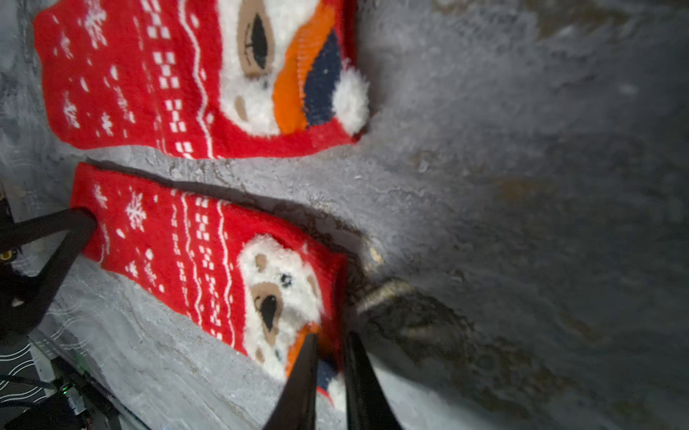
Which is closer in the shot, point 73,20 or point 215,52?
point 215,52

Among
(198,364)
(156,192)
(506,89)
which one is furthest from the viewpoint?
(198,364)

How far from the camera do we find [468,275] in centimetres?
7.4

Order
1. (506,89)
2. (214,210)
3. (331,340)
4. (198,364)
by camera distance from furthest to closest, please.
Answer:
(198,364) > (214,210) > (331,340) > (506,89)

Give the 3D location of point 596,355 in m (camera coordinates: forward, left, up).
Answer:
(0.064, -0.069, -0.035)

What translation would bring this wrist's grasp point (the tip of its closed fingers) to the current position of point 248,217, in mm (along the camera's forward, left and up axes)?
(11, 39, 48)

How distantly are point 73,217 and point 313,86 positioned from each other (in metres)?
0.222

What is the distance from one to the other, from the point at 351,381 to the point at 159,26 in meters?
0.147

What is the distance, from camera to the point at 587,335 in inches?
2.51

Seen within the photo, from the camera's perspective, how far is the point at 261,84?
0.082 metres

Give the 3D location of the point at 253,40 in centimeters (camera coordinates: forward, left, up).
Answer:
(8.4, 2.9, 5.6)

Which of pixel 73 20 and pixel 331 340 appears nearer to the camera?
pixel 331 340

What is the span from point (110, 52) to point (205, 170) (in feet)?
0.247

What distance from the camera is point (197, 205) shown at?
0.122 metres

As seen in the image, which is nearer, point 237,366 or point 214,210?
point 214,210

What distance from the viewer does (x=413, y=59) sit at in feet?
0.227

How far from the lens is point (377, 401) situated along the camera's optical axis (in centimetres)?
6.2

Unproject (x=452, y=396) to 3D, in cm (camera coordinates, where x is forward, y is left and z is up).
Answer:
(8.5, -4.1, -6.1)

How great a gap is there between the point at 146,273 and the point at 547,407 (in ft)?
0.710

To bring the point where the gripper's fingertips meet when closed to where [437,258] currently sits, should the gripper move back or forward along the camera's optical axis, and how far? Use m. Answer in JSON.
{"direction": "back", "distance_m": 0.018}

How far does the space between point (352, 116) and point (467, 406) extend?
0.098 metres

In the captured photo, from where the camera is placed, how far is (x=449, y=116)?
68 millimetres

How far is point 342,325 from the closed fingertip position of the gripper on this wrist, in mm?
9

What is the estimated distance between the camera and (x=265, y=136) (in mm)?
88

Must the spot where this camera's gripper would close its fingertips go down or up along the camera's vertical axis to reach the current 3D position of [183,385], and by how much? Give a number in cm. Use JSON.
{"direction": "down", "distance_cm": 7.6}

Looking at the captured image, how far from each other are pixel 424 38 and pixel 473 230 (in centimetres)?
5.3

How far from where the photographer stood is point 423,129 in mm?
72
